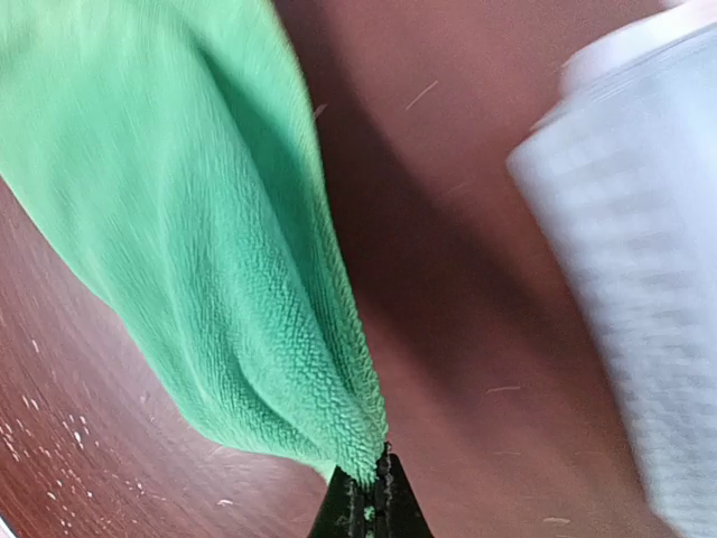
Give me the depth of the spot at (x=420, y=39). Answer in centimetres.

16.3

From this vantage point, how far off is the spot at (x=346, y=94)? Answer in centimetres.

16.4

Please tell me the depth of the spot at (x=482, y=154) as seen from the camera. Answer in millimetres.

166

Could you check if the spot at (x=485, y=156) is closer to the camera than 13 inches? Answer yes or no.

yes

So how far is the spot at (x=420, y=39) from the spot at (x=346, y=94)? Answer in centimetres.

4.8

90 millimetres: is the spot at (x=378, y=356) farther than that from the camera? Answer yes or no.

yes

